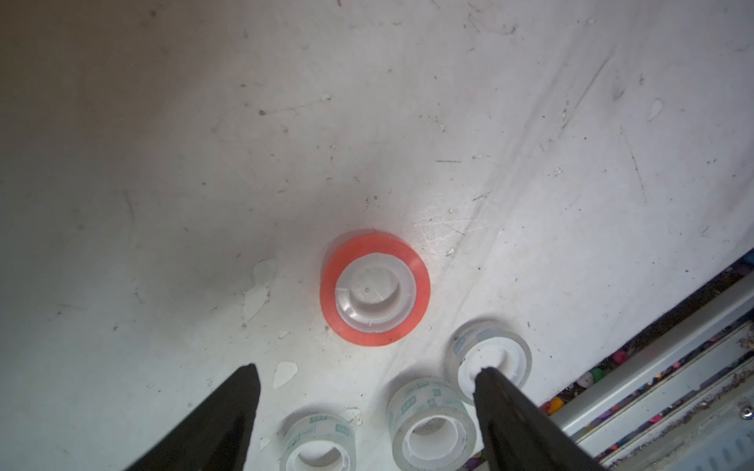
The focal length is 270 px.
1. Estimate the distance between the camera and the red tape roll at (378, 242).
4.9 in
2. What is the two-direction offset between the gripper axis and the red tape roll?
0.1 in to the right and 1.1 in up
